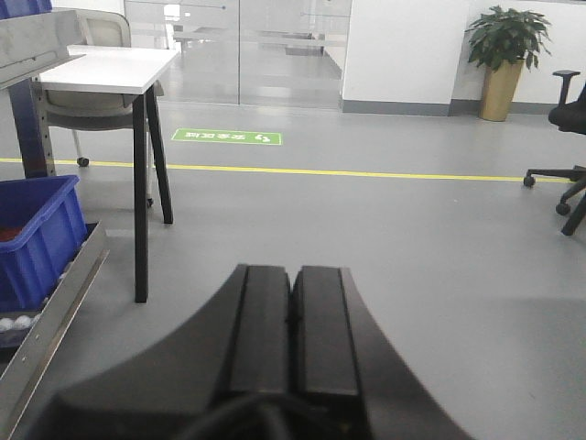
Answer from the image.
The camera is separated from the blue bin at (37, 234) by 1.01 metres.
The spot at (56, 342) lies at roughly 0.99 metres from the camera.
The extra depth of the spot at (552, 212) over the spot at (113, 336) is 1.02 metres.
